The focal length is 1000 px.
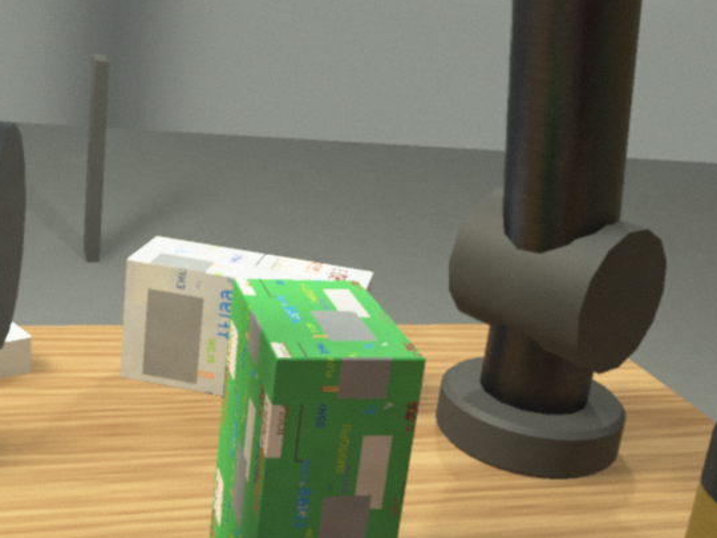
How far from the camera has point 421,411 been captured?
0.730 m

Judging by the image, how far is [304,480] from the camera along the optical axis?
1.401 feet

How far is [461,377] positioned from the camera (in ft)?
2.324

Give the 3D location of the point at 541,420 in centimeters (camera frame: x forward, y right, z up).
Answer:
(65.9, 12.0, -9.9)

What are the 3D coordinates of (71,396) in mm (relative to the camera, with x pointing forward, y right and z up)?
(680, -197, -87)

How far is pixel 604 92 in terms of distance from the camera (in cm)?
58.7

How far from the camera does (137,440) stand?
63.5cm

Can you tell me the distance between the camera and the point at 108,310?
2677 mm

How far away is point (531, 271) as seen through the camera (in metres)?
0.634

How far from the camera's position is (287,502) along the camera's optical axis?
1.405ft

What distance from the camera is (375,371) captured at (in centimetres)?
42.0
